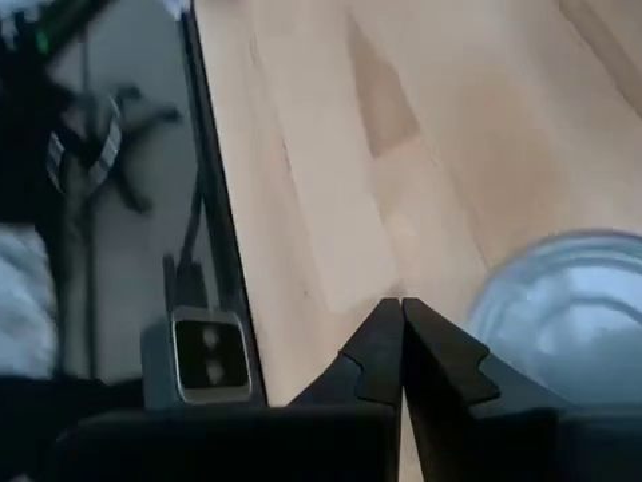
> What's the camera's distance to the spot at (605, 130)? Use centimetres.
~17.0 centimetres
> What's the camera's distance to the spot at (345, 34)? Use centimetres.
~27.1 centimetres
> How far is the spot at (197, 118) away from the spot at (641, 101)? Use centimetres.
~28.3 centimetres
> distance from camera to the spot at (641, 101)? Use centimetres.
~16.5 centimetres
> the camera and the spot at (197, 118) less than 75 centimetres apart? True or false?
true
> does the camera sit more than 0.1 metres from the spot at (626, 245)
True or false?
true
